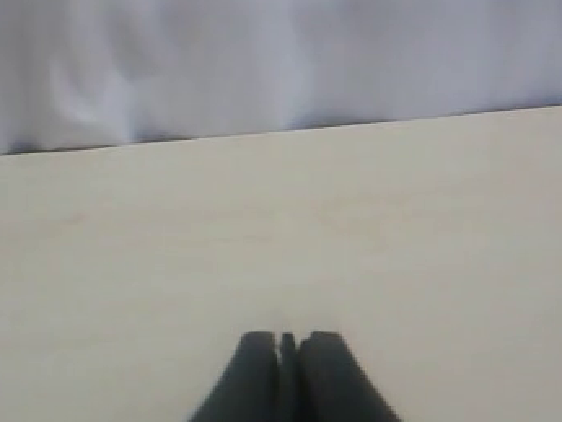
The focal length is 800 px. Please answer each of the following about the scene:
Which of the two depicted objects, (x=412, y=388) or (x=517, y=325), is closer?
(x=412, y=388)

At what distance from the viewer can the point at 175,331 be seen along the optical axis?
1.519 ft

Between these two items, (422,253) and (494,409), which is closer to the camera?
(494,409)

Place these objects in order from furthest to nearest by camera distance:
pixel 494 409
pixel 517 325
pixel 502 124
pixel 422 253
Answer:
pixel 502 124 → pixel 422 253 → pixel 517 325 → pixel 494 409

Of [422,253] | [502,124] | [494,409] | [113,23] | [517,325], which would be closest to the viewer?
[494,409]

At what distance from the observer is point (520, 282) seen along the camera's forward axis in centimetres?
50.0

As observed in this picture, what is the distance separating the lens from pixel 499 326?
0.460 metres

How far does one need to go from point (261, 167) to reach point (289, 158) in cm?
2.7

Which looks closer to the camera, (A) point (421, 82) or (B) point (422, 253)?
(B) point (422, 253)

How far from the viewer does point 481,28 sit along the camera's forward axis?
0.728 meters

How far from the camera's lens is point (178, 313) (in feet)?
1.567

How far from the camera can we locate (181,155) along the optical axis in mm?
683

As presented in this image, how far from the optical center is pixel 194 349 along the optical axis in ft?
1.469

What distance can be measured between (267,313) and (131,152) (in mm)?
268

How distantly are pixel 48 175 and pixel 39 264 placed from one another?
13.9 cm

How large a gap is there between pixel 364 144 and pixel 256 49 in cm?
12.4

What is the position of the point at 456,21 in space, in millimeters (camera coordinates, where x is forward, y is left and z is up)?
(720, -159, 170)

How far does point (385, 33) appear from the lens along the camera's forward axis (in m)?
0.711

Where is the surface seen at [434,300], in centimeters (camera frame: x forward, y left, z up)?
(48.4, -9.3, -5.4)

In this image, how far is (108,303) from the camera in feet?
1.604

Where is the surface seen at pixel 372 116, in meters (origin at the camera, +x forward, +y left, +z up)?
(0.748, -0.085, 0.089)

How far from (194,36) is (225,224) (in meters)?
0.189

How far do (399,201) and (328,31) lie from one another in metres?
0.185
